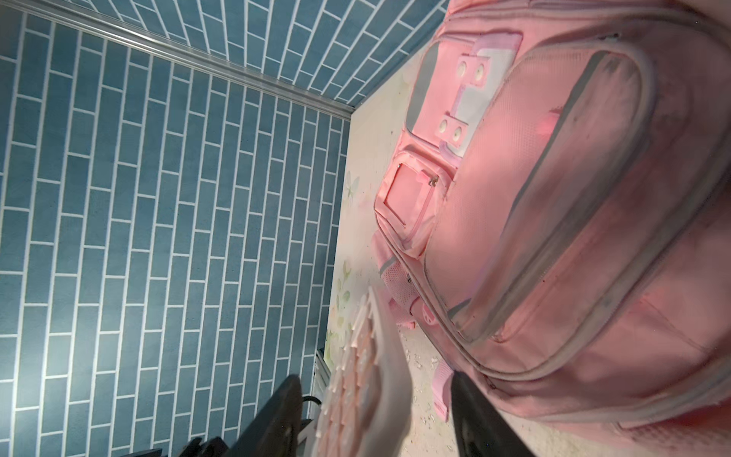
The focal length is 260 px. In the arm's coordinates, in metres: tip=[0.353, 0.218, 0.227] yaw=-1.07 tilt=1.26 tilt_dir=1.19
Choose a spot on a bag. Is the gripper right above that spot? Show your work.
Bag: pixel (554, 195)
Going straight down, the gripper lands at: (590, 365)
Offset right in the picture: about 0.019 m, ignoring height (the point only appears left of the landing spot because of the viewpoint)
Offset up in the picture: about 0.096 m
Picture right, in the arm's axes = (cos(yaw), sin(yaw)) = (cos(-1.07), sin(-1.07)) = (0.480, -0.877)
Picture up, in the arm's axes = (-sin(yaw), cos(yaw)) = (0.877, 0.480)
Move = offset right * picture right + offset up * picture up = 0.019 * (0.480, -0.877) + 0.096 * (0.877, 0.480) = (0.093, 0.029) m
Target = tip + move = (0.353, 0.218) + (0.093, 0.029) = (0.446, 0.247) m
Length of the move = sqrt(0.093^2 + 0.029^2) = 0.097 m
Lined up (within 0.02 m)? 0.097 >= 0.02, so no
